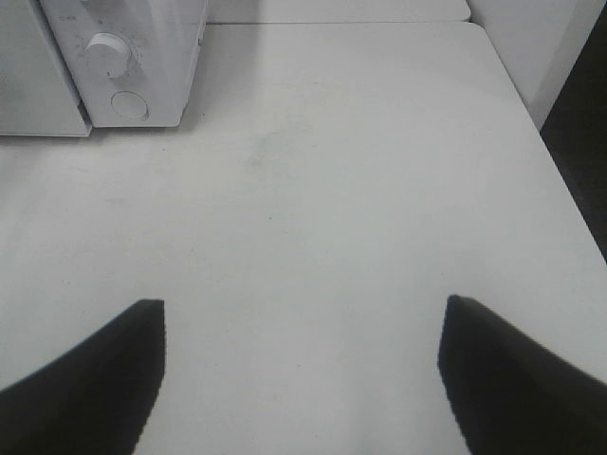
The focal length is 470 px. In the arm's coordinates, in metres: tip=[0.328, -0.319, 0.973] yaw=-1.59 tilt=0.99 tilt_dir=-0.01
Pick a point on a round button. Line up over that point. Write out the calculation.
Round button: pixel (129, 104)
Going straight down, the gripper lands: below the image
Offset right in the image ≈ -0.174 m
Offset up in the image ≈ 0.334 m
Image right, in the arm's axes = (cos(yaw), sin(yaw)) = (cos(-1.59), sin(-1.59)) = (-0.019, -1.000)
Image up, in the arm's axes = (-sin(yaw), cos(yaw)) = (1.000, -0.019)
Move = offset right * image right + offset up * image up = -0.174 * (-0.019, -1.000) + 0.334 * (1.000, -0.019) = (0.337, 0.168) m
New position = tip + move = (0.328, -0.319) + (0.337, 0.168) = (0.665, -0.151) m
Distance to move = sqrt(0.337^2 + 0.168^2) = 0.377 m
Already lined up (within 0.02 m)? 0.377 >= 0.02, so no
